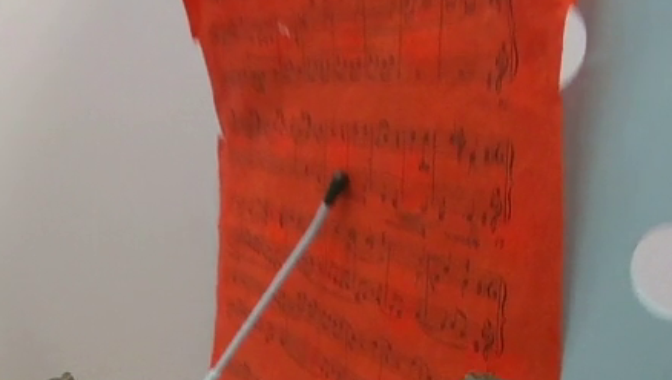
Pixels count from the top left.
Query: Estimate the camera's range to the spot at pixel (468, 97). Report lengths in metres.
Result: 0.186 m
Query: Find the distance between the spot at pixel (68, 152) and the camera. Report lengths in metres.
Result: 0.657 m
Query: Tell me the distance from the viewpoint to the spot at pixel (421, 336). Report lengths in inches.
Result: 8.1 in
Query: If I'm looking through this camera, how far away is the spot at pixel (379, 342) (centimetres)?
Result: 22.1 cm
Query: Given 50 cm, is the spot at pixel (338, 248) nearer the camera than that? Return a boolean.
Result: true
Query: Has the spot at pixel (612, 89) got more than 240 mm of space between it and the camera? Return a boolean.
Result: false
